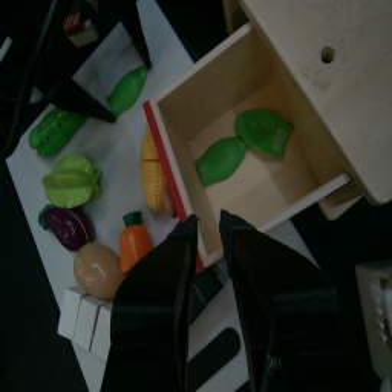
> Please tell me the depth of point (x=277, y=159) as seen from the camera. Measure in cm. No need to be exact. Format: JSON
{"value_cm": 26}
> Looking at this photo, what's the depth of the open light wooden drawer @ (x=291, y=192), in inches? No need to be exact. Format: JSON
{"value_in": 10}
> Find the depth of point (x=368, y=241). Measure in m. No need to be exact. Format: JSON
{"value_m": 0.24}
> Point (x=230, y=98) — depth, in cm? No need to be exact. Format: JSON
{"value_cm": 25}
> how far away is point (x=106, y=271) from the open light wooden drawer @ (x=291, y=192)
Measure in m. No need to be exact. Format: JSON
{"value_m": 0.21}
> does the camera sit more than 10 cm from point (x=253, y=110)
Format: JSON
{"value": true}
